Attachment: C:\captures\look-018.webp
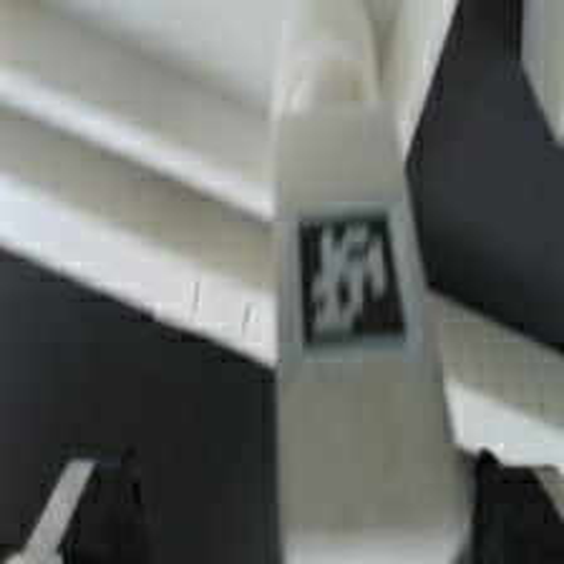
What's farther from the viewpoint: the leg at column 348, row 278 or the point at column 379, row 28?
the point at column 379, row 28
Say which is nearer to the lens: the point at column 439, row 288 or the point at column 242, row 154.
the point at column 242, row 154
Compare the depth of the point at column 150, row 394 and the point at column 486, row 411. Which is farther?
the point at column 150, row 394
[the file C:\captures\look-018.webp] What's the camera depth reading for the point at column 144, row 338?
around 8.3 inches
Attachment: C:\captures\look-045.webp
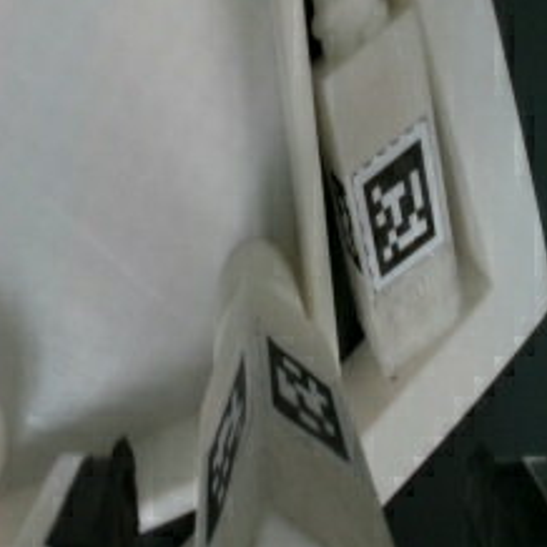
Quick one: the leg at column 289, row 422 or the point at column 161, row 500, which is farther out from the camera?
the point at column 161, row 500
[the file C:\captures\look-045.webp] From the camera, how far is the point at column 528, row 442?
around 7.6 inches
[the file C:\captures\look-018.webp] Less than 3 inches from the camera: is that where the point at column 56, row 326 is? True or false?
false
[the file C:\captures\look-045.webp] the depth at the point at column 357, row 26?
around 4.7 inches
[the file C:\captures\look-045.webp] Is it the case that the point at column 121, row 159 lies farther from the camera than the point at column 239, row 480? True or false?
true
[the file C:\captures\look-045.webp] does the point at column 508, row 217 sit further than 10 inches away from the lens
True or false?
false
